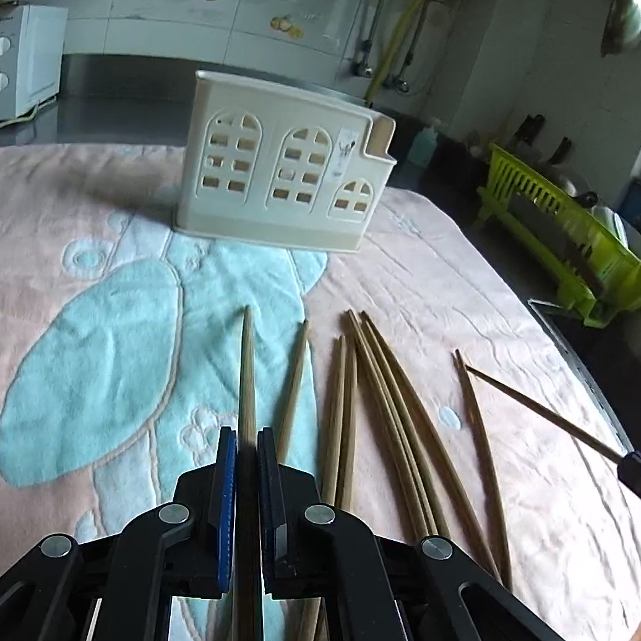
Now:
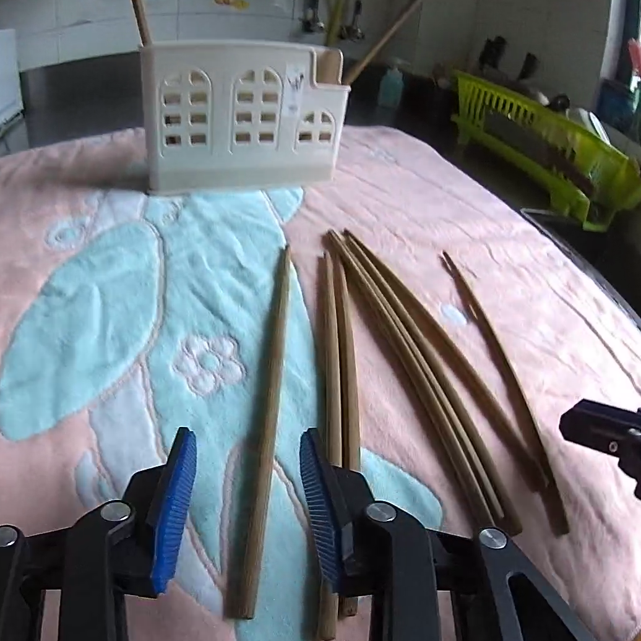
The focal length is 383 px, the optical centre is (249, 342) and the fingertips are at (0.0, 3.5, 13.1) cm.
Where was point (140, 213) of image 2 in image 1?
[164, 252]
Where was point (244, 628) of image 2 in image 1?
out of view
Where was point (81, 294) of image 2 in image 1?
[94, 337]
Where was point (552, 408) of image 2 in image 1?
[522, 519]
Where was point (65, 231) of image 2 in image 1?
[84, 255]
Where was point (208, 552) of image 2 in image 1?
[196, 624]
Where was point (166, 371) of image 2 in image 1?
[174, 442]
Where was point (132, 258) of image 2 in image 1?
[150, 306]
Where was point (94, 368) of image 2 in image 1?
[102, 425]
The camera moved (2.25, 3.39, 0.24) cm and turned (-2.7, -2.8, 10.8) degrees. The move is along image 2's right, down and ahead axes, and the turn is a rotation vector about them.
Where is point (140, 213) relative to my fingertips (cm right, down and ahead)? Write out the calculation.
Same point in image 1: (164, 252)
Lens distortion: too large to triangulate
Estimated depth ≈ 30.5 cm
Right of the camera ≈ -9.3 cm
Down from the camera ≈ -11.0 cm
Offset = (right, down, depth) − fingertips = (-9.3, -11.0, 30.5) − (0.0, 3.5, 13.1) = (-9.3, -14.5, 17.4) cm
Between the fingers? no
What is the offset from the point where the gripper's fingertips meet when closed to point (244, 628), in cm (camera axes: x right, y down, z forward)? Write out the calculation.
Same point in image 1: out of view, so can't triangulate
Estimated depth ≈ 11.4 cm
Right of the camera ≈ -0.2 cm
Down from the camera ≈ 10.7 cm
Offset = (right, down, depth) − fingertips = (-0.2, 10.7, 11.4) − (0.0, 3.5, 13.1) = (-0.2, 7.2, -1.7) cm
Between the fingers? no
